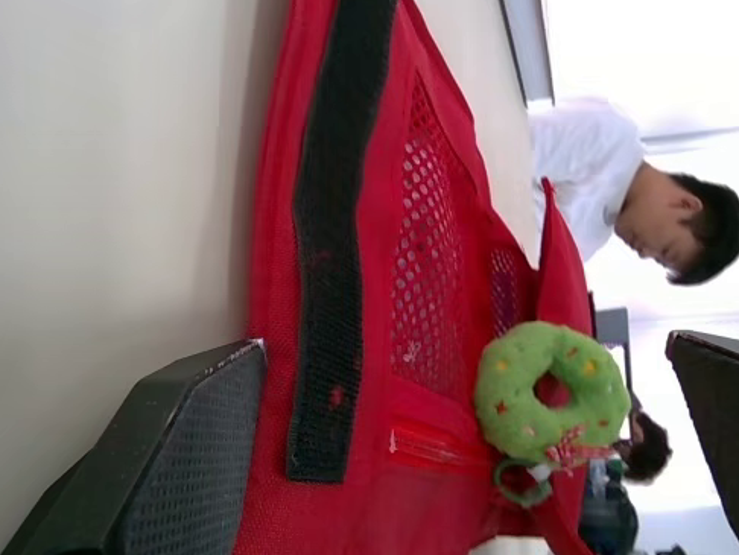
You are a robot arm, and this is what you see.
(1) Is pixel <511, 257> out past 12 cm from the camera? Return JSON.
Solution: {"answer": true}
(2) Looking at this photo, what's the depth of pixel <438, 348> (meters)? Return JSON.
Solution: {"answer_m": 0.200}
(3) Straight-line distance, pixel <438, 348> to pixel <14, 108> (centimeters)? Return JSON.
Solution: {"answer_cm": 14.9}
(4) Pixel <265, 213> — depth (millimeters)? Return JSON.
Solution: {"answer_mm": 105}
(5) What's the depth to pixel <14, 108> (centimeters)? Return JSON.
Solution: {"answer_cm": 7.4}
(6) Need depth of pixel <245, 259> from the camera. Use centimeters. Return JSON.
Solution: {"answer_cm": 10.5}
